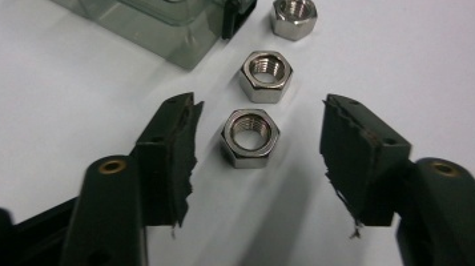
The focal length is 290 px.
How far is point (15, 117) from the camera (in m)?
0.124
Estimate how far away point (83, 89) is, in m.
0.132
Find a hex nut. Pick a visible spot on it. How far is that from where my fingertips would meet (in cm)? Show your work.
Where the fingertips would meet: at (257, 125), depth ~ 11.4 cm
Hex nut: at (294, 9), depth ~ 14.8 cm
Ahead = object depth - fingertip depth = 14.8 - 11.4 = 3.4 cm
Right of the fingertips ~ 2.2 cm
Down from the fingertips ~ -5.7 cm
Total distance = sqrt(ahead**2 + right**2 + down**2) = sqrt(3.4**2 + 2.2**2 + (-5.7)**2) = 7.0 cm
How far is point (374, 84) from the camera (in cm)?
13.7
